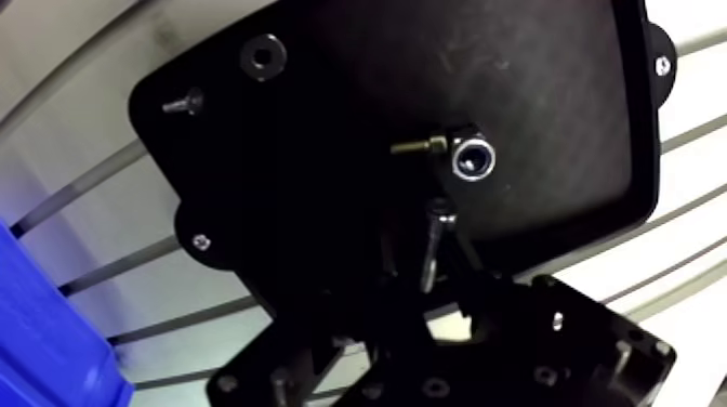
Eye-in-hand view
I'd like the distance from the camera to the socket-head bolt at [464, 158].

Approximately 15.7 centimetres

I'd like to know which is nearer the camera: point [663, 36] or point [67, 369].

Point [663, 36]

Distance of the small screw at [182, 102] relative to the socket-head bolt at [464, 158]?

Approximately 11.1 centimetres

What depth does the camera see the small screw at [182, 102] at?

Approximately 14.6 centimetres

Ranking point [335, 38] and point [38, 315] by distance from the camera, which comes out farther?

Point [38, 315]

Give me the depth of the black nut at [262, 56].

Approximately 14.2 centimetres

How far away from the viewer does point [10, 378] sit?

Approximately 15.4 centimetres

Tell me the distance from the viewpoint to point [98, 53].

Approximately 14.2 centimetres

